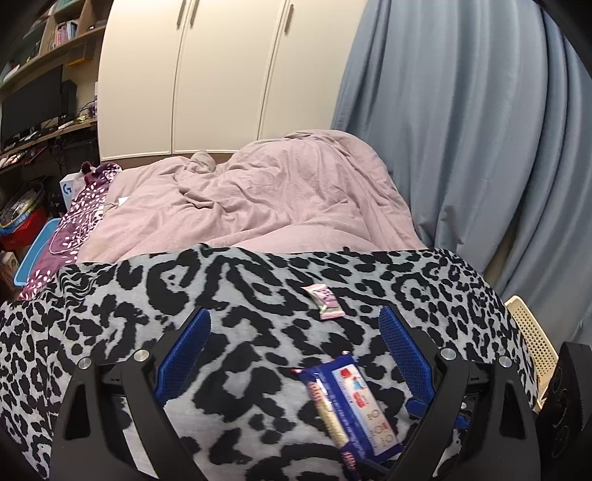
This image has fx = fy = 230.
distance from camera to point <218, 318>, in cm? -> around 20.3 centimeters
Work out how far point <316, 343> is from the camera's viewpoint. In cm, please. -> around 20.6 centimeters
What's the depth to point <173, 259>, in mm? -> around 242 millimeters
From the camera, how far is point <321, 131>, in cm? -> around 104.0 centimeters
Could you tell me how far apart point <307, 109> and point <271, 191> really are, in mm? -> around 615 millimeters
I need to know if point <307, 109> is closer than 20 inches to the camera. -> no
